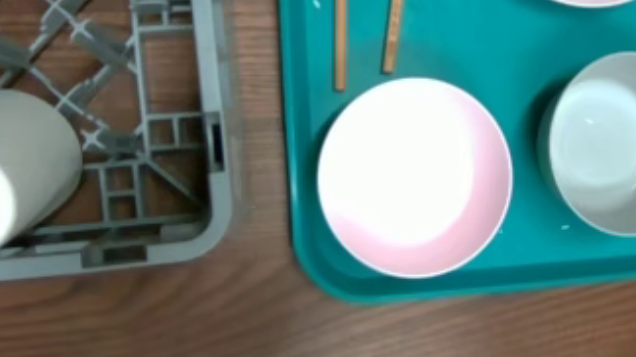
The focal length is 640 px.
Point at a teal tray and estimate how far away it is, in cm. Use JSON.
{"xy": [493, 40], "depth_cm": 44.0}
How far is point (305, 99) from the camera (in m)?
0.410
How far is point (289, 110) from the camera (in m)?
0.399
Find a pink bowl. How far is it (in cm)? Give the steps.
Position in the image: (415, 173)
Opposite edges: (415, 79), (415, 277)
Apparent size = 277 - 79 = 198 px
Physical size ≈ 11.9 cm
Depth = focal length · physical size / apparent size = 640 · 11.9 / 198 = 38.5 cm
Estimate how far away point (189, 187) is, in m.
0.389
